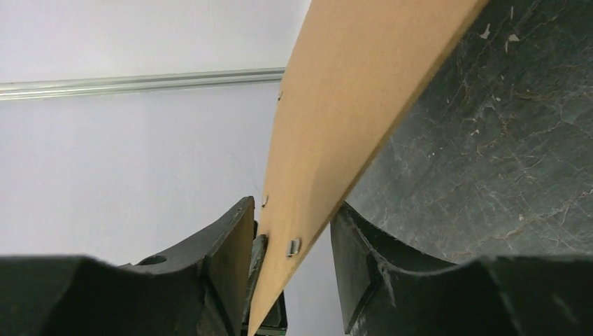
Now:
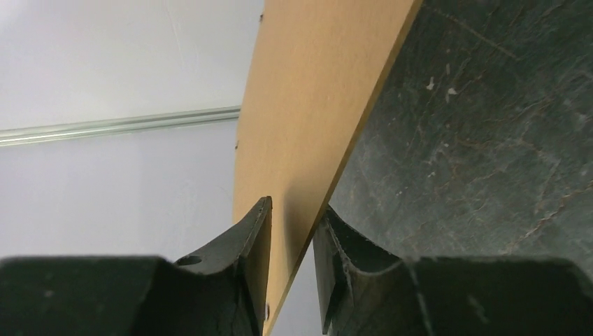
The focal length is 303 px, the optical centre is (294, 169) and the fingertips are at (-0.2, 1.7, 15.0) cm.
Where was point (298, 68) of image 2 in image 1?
out of view
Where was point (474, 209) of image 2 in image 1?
[525, 167]
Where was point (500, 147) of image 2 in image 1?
[570, 96]
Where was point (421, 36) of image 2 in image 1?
out of view
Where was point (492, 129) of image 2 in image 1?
[562, 77]
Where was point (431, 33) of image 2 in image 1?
out of view
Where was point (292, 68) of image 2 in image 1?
out of view
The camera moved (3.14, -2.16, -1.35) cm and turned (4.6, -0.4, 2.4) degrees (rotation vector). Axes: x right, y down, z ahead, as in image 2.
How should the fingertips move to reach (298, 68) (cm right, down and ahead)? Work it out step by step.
Match in image 1: out of view, so can't triangulate
Depth by eye ≈ 17.2 cm
Right of the camera = (x - centre x) * depth / focal length = (298 - 294) * 17.2 / 303 = 0.2 cm
Down from the camera = (y - centre y) * depth / focal length = (68 - 169) * 17.2 / 303 = -5.7 cm
From the fingertips = (right, down, depth) - fingertips = (0.2, -5.7, 17.2) - (-0.2, 1.7, 15.0) = (0.4, -7.4, 2.2) cm
Is that point where the fingertips would close? no
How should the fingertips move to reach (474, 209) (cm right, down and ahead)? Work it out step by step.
Match in image 1: (525, 167)
Lens distortion: small
Without the rotation = (525, 167) rotated by (-4.6, 0.4, -2.4) degrees = (529, 182)
Disparity in x = 529 - 474 = 55 px
Pixels from centre = 529 - 294 = 235 px
Depth = (focal length * move right - pixels from centre * move ahead) / disparity = (303 * 3.14 - 235 * (-1.35)) / 55 = (951.42 - (-317.25)) / 55 = 1268.67 / 55 = 23.1 cm
Right of the camera = (x - centre x) * depth / focal length = (474 - 294) * 23.1 / 303 = 13.7 cm
Down from the camera = (y - centre y) * depth / focal length = (209 - 169) * 23.1 / 303 = 3.0 cm
From the fingertips = (right, down, depth) - fingertips = (13.7, 3.0, 23.1) - (-0.2, 1.7, 15.0) = (13.9, 1.3, 8.1) cm
Is that point where the fingertips would close? no
